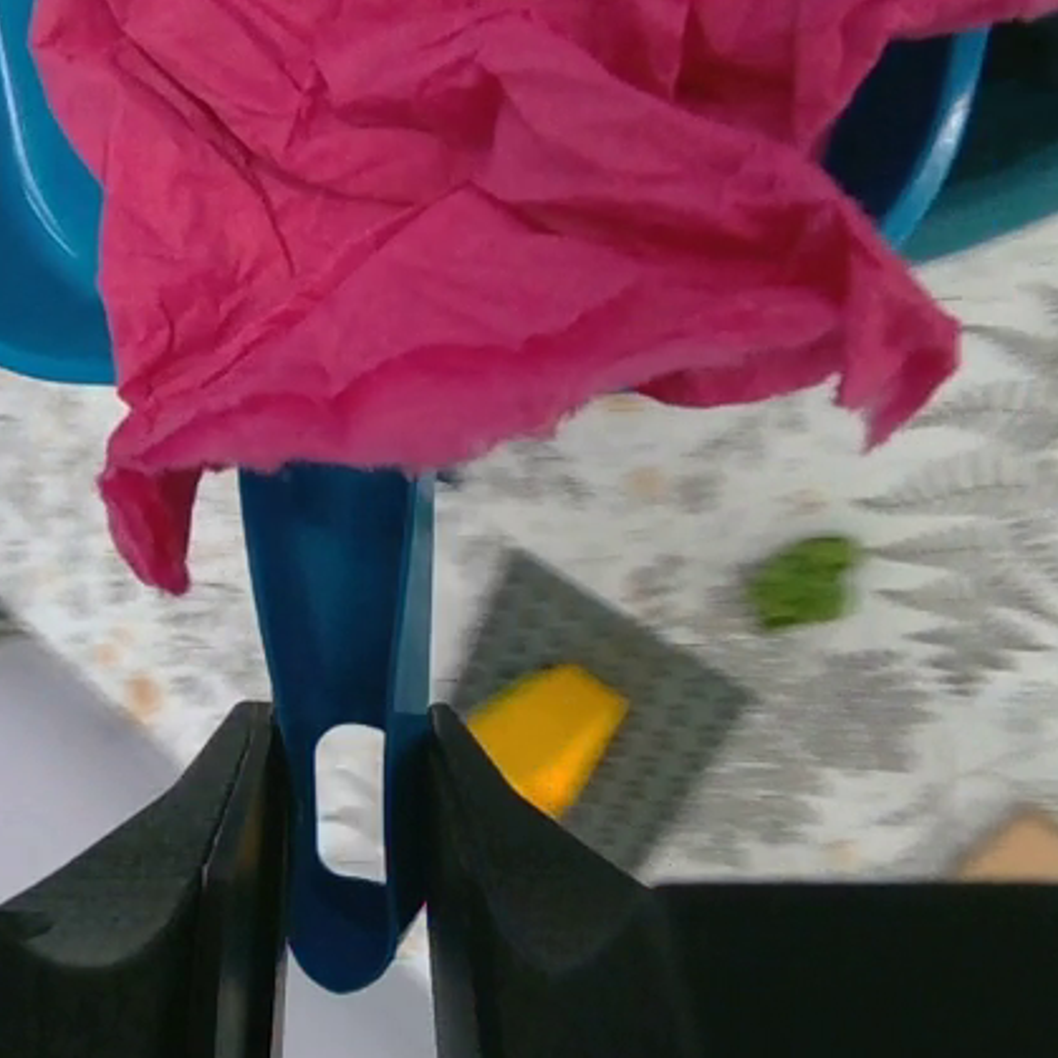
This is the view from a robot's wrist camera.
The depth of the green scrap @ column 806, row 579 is 43.1 centimeters.
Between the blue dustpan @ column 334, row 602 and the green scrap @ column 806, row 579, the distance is 35.3 centimeters.
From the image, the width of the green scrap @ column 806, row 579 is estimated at 4.4 centimeters.
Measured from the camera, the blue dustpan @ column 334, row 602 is 12.5 centimeters away.
